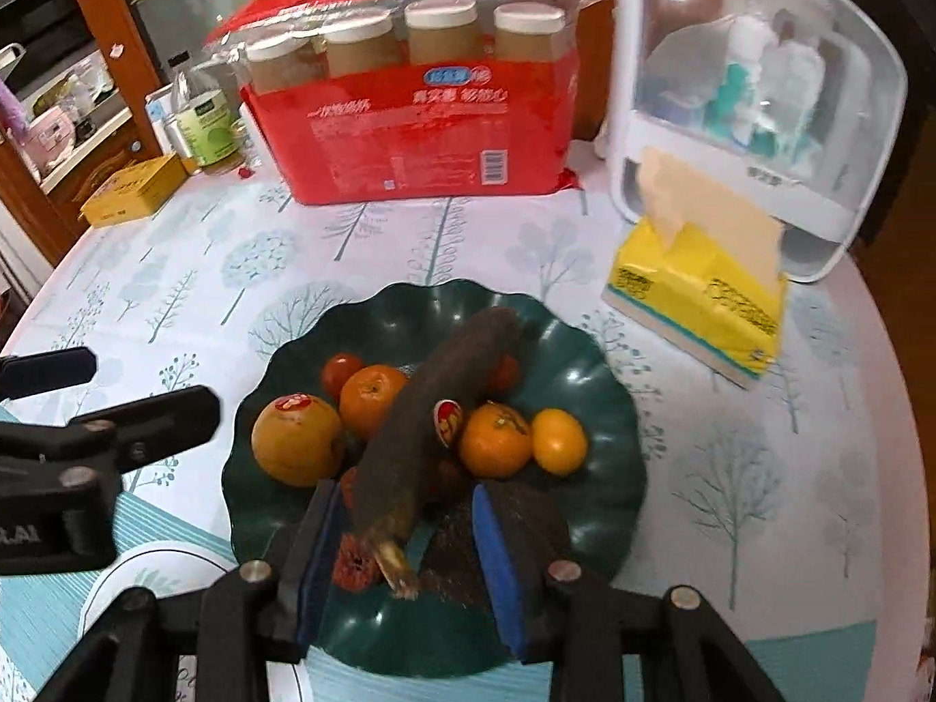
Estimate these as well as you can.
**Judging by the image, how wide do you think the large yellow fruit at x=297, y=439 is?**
52 mm

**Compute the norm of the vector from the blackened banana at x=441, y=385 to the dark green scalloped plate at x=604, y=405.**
101 mm

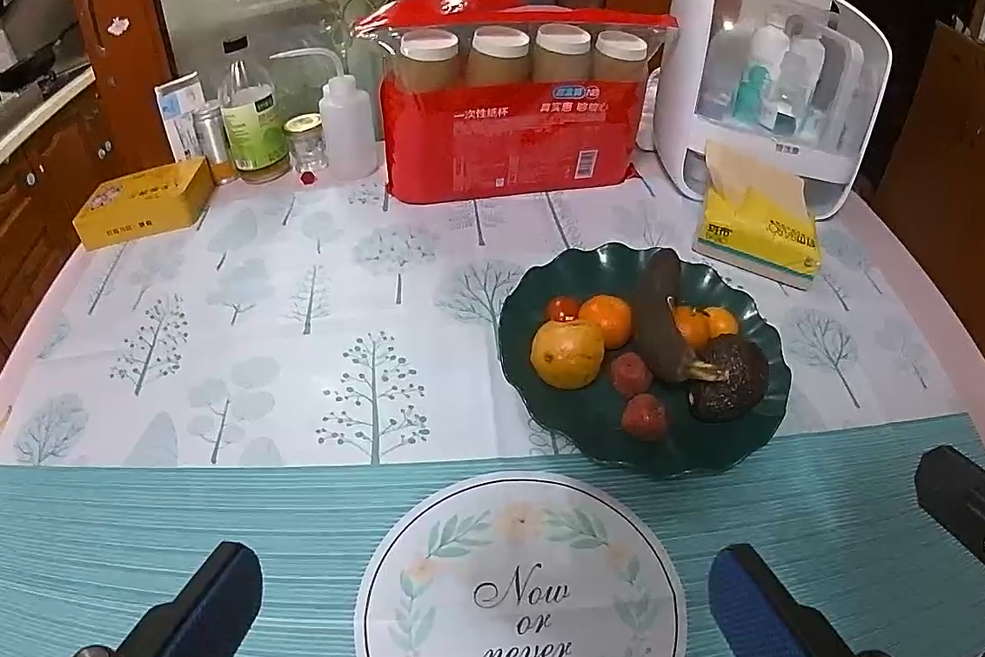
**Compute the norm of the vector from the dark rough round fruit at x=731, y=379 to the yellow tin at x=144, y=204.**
651 mm

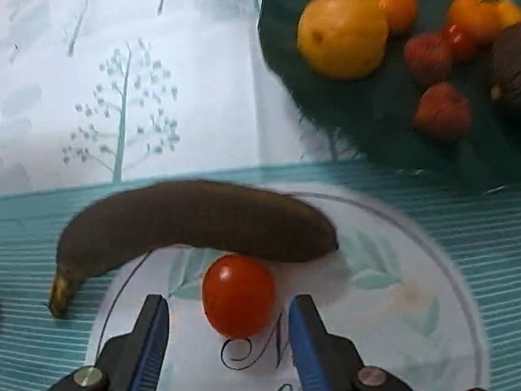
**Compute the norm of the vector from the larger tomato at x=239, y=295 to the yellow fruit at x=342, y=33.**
142 mm

